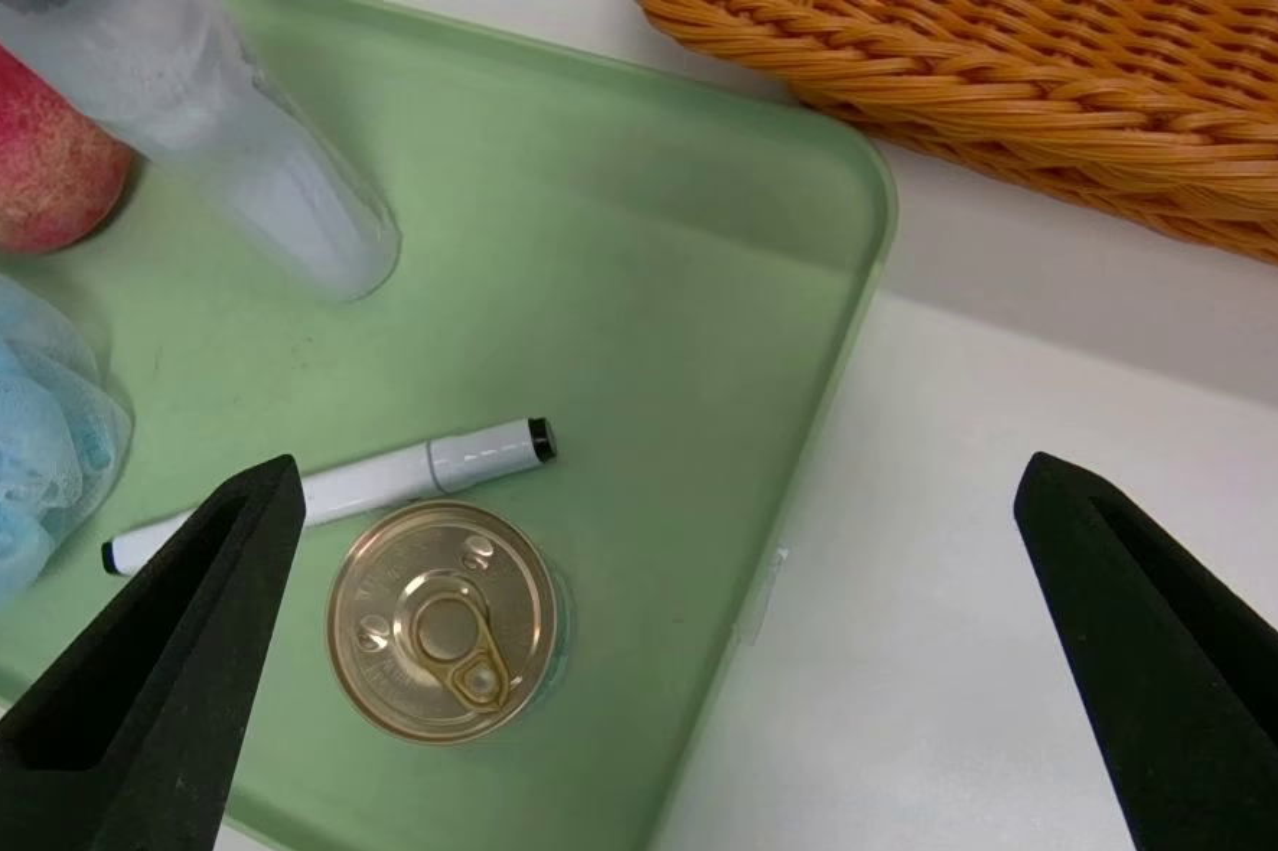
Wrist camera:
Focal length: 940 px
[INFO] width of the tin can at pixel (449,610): 2.6 in
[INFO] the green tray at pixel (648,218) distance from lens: 11.9 in
